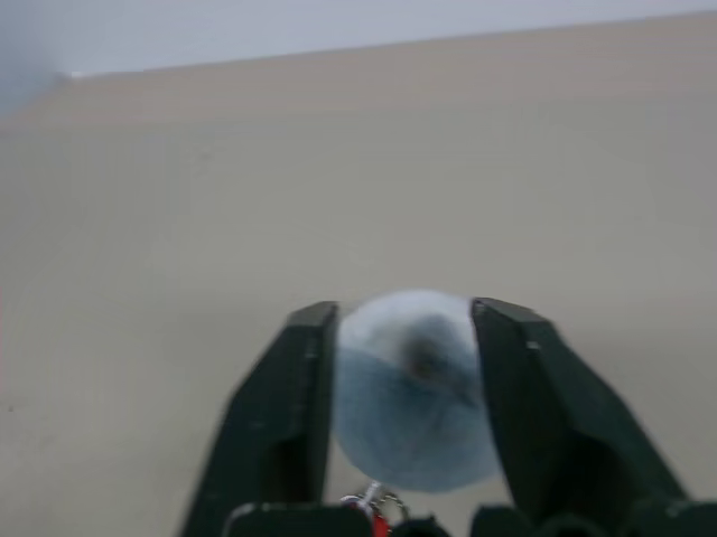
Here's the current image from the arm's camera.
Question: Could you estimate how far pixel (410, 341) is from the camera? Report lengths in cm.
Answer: 10.4 centimetres

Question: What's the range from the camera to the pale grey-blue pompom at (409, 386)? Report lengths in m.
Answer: 0.102 metres

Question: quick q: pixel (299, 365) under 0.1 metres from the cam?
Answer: yes

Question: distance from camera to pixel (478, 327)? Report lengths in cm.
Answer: 9.4 centimetres

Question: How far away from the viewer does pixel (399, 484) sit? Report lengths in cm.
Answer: 9.9 centimetres

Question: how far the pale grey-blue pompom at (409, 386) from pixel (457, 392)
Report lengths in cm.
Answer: 1.1 centimetres

